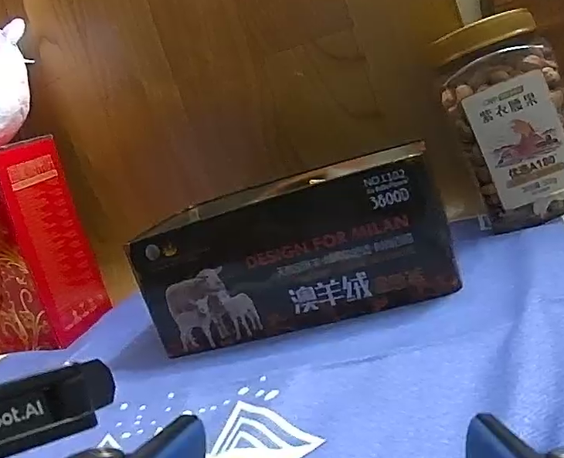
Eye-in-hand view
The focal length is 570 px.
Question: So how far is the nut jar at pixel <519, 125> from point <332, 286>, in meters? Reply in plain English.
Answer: Best guess: 0.178 m.

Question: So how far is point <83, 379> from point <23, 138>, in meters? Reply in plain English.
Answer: Best guess: 0.516 m.

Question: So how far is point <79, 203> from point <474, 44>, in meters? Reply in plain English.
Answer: Best guess: 0.436 m.

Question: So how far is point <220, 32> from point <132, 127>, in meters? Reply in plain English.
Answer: Best guess: 0.134 m.

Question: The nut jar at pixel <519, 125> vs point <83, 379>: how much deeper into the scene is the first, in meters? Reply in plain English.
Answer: 0.210 m, approximately.

